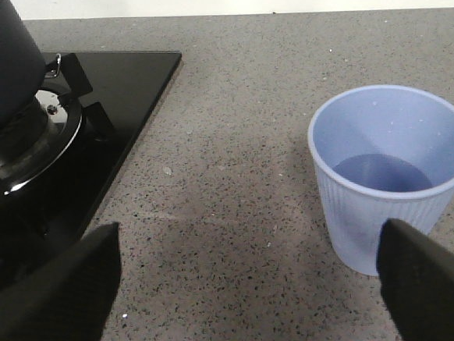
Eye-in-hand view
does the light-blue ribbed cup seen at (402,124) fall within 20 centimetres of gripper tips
Yep
